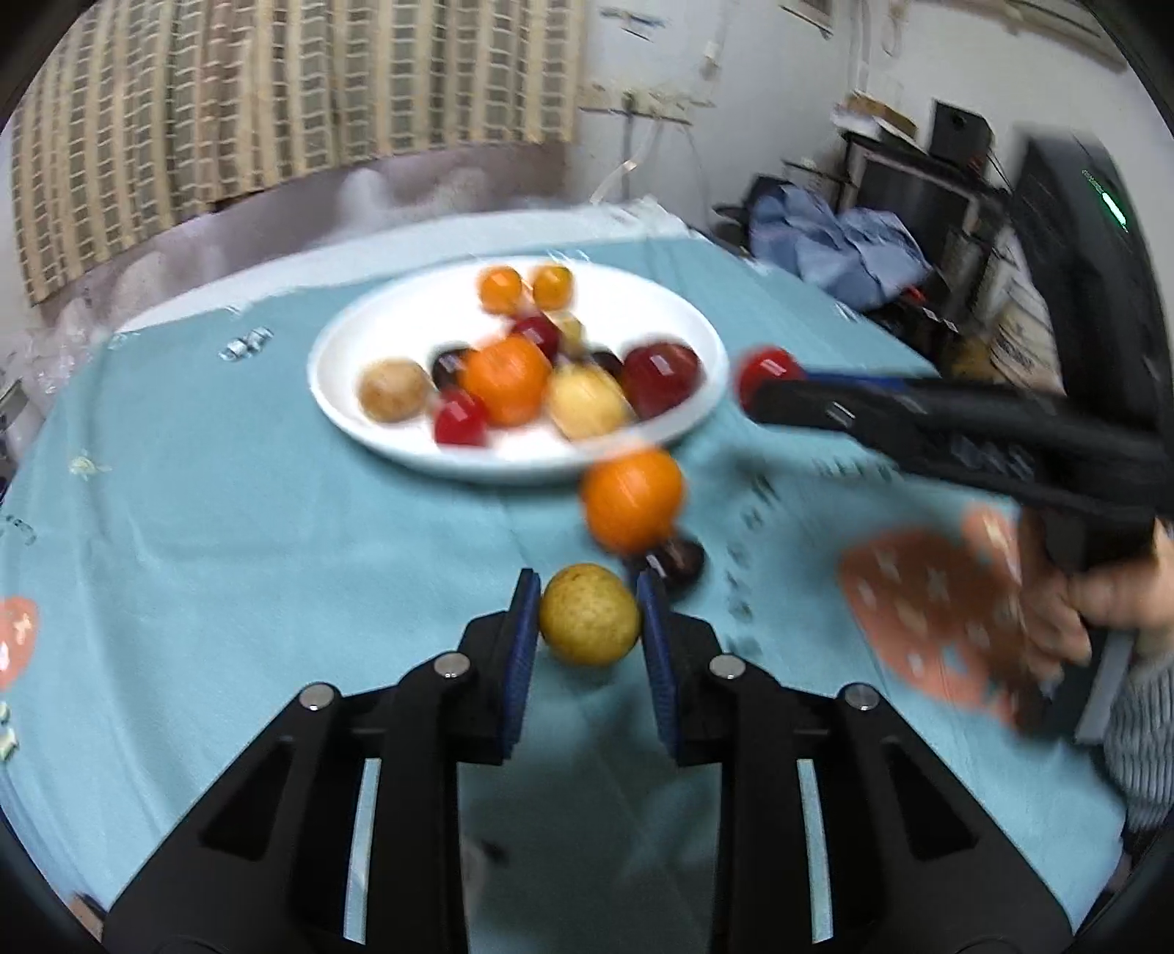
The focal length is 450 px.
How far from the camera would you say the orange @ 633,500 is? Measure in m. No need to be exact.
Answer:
About 0.17 m.
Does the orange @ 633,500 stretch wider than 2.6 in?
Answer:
No.
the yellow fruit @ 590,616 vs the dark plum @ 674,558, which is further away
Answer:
It's the dark plum.
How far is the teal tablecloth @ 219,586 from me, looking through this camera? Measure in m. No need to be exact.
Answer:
Depth: 0.15 m.
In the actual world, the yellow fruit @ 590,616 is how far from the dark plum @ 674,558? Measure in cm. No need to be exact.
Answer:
Around 6 cm, point to point.
